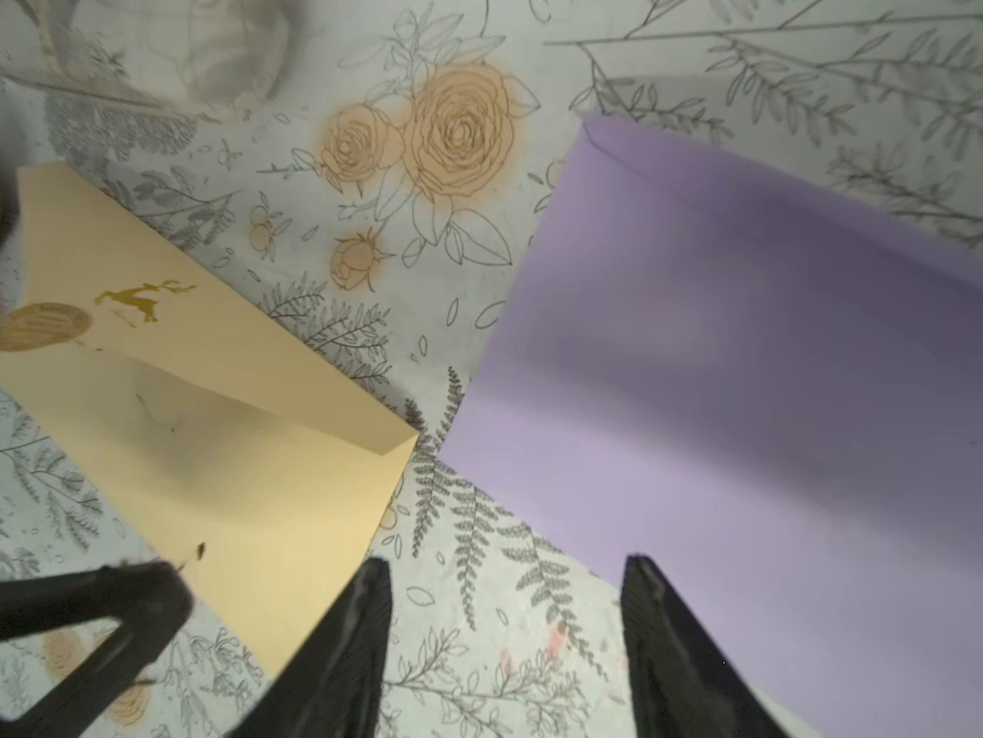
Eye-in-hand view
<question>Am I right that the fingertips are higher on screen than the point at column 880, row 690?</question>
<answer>Yes.</answer>
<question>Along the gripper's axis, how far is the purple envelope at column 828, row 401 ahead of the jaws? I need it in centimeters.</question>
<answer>3.7 cm more.</answer>
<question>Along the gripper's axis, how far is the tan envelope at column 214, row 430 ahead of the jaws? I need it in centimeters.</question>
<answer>8.9 cm more.</answer>
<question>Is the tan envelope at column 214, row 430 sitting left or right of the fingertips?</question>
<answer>Hmm, left.</answer>
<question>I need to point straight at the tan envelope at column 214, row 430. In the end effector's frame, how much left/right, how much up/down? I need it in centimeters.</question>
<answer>Go 11.9 cm left and 3.9 cm down.</answer>
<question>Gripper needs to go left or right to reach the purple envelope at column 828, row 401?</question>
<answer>Going by the photo, right.</answer>
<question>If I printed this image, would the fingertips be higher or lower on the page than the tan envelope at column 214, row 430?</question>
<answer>In the image, the fingertips appear lower than the tan envelope at column 214, row 430.</answer>
